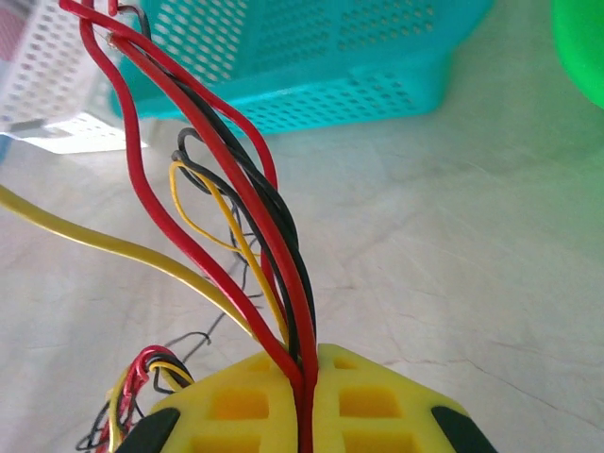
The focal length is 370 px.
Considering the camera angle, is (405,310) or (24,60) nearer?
(405,310)

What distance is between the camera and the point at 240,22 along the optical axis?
0.368 metres

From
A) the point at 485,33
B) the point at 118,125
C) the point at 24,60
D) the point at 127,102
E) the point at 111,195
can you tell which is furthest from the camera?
the point at 24,60

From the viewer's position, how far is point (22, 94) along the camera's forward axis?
0.466 meters

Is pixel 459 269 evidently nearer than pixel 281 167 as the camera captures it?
Yes

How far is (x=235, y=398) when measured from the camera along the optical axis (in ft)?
0.237

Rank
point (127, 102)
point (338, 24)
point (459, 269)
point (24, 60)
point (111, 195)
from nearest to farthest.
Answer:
point (127, 102) < point (459, 269) < point (338, 24) < point (111, 195) < point (24, 60)

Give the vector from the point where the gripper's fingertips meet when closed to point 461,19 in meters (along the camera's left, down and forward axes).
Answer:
(-0.068, -0.123, 0.062)

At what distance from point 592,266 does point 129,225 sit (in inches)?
15.27

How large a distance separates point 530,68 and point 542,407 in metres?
0.205

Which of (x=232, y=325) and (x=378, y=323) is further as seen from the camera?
(x=232, y=325)

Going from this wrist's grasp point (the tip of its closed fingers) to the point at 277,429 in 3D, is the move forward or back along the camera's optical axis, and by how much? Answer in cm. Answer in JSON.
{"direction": "back", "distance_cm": 3.5}

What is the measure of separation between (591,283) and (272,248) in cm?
20.1

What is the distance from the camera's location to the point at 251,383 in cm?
7.3

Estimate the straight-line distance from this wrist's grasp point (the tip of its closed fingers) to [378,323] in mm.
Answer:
159

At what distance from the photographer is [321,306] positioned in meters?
0.262

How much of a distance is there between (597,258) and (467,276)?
0.065 metres

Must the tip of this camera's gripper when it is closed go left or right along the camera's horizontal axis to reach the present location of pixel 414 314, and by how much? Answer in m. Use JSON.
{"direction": "right", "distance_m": 0.072}

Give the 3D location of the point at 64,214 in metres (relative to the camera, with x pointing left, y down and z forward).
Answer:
(0.290, -0.016, 0.458)

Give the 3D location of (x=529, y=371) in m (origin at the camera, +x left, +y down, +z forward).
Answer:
(-0.124, 0.076, 0.196)

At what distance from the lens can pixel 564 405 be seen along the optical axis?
18.5 cm

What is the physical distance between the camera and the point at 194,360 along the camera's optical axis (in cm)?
30.1

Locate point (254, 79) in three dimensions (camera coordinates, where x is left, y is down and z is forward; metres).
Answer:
(0.024, -0.083, 0.206)

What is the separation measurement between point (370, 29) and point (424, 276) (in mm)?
209

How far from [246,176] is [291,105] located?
0.183 m

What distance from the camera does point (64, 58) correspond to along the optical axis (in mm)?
506

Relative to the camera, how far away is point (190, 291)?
32.4 centimetres
